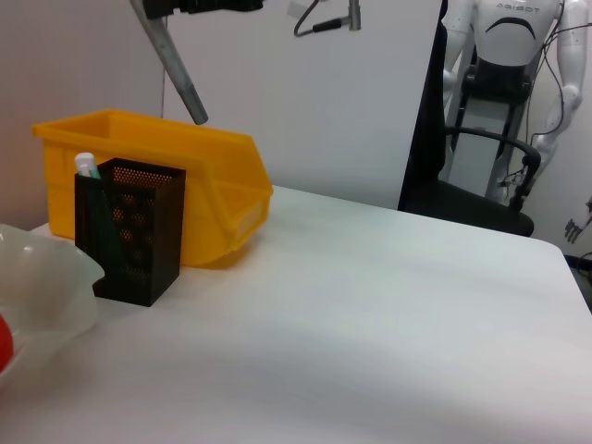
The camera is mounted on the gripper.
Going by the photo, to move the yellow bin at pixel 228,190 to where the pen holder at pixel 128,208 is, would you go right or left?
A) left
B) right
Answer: A
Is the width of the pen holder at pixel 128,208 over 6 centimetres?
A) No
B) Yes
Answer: B
